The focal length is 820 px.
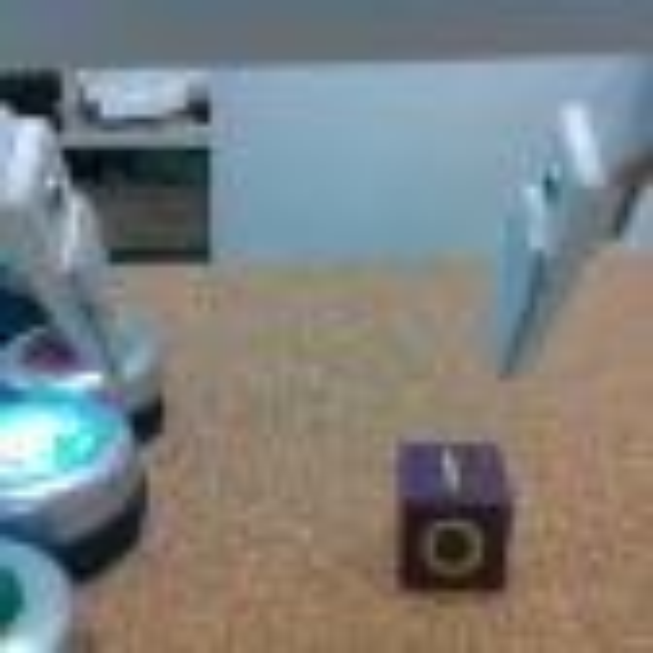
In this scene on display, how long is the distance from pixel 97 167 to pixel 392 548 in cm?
156.0

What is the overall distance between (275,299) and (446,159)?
0.614 m

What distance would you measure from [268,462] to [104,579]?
0.276 ft

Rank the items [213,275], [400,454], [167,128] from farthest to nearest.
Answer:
[167,128]
[213,275]
[400,454]

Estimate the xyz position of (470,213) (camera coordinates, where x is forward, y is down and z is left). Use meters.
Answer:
(1.071, -0.150, -0.178)

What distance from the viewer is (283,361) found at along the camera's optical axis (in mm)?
422

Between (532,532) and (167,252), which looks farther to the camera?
(167,252)

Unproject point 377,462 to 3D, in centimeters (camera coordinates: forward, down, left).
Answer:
(33.8, 5.6, -1.8)

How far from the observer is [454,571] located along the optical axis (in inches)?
10.53

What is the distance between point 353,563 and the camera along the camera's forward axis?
282 millimetres

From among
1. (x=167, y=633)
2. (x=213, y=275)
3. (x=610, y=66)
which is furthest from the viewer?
(x=610, y=66)

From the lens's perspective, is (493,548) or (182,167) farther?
(182,167)

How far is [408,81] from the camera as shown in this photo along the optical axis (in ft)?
3.343

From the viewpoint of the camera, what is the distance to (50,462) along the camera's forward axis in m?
0.267

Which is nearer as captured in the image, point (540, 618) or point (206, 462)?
point (540, 618)

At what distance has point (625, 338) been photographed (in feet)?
1.466

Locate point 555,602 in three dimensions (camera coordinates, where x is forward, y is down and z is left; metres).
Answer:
(0.265, 0.089, -0.071)

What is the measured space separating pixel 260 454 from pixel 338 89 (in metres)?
0.776

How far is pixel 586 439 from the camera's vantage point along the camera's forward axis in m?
0.354

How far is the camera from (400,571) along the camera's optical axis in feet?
0.890

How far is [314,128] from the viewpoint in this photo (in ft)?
3.470

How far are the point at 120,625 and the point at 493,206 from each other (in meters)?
0.886

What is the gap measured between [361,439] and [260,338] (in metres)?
0.116
